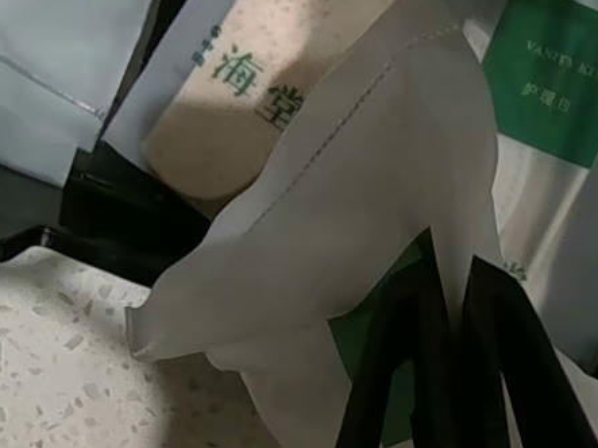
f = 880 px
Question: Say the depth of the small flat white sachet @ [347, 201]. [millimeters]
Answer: ~133 mm

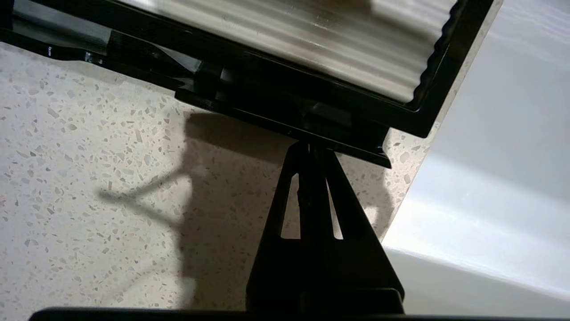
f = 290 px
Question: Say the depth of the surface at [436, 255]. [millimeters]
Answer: ~342 mm

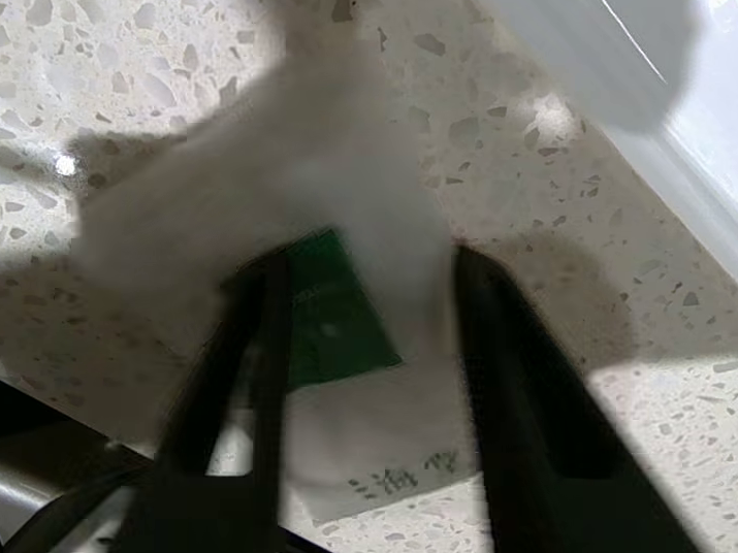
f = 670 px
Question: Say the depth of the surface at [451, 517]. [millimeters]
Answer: ~189 mm

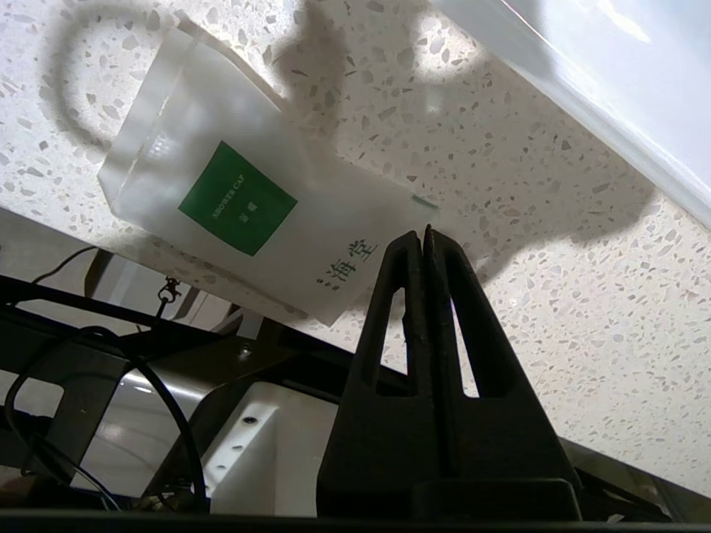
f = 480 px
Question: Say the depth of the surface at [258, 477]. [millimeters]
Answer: ~339 mm

